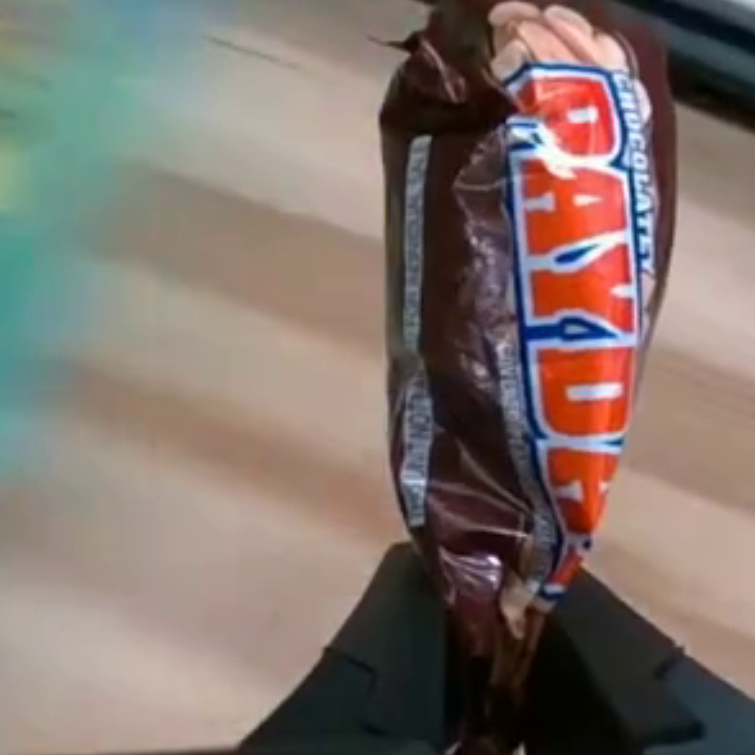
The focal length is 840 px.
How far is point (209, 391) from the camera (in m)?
0.216
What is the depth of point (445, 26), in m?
0.081
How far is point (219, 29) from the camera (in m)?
0.223
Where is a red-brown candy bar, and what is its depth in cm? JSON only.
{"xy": [525, 116], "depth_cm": 7.7}
